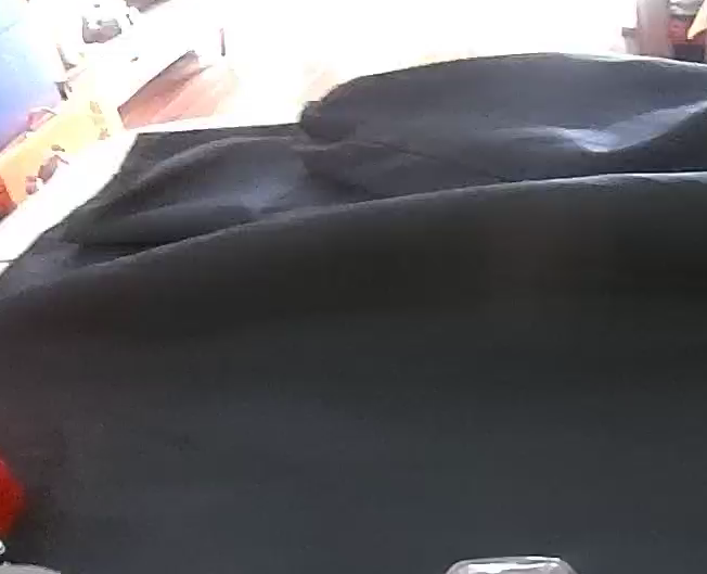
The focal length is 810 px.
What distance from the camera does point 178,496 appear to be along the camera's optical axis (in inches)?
12.82

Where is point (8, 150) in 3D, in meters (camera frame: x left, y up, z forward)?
(1.023, 0.437, 2.226)

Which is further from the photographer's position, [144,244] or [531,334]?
[144,244]

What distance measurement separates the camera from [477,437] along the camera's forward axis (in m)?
0.30

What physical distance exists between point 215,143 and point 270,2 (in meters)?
3.19

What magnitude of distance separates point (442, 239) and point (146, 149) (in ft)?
1.12

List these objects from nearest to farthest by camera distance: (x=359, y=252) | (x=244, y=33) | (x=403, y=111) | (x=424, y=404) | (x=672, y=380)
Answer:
(x=672, y=380) < (x=424, y=404) < (x=359, y=252) < (x=403, y=111) < (x=244, y=33)

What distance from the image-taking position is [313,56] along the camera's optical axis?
121.82 inches

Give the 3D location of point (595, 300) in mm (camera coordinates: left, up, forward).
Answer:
(-98, -4, 320)

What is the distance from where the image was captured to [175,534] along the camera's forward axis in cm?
31.0

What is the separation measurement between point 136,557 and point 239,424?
0.07 m

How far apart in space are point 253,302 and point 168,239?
13.7 centimetres

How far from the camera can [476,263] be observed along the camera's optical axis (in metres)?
0.34

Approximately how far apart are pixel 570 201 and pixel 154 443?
0.21m

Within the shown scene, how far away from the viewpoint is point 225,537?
30.1cm

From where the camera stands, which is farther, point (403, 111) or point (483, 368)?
point (403, 111)

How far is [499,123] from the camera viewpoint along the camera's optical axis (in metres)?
0.42

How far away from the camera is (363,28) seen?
3.23 m

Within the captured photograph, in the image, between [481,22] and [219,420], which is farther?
[481,22]

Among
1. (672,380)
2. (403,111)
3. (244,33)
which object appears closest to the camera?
(672,380)

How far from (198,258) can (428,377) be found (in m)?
0.13

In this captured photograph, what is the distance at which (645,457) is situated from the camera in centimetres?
27.0

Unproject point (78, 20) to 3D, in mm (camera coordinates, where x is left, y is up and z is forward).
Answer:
(980, 957, 2629)
